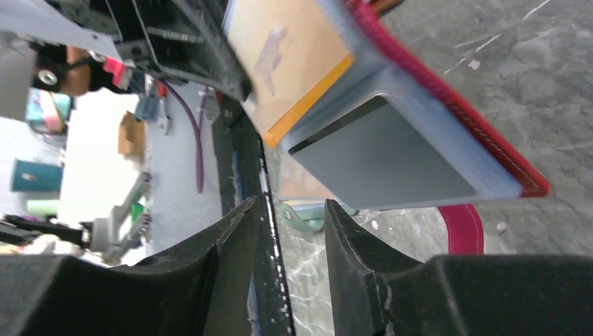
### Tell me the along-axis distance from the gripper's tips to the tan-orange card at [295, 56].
Around 2.6 centimetres

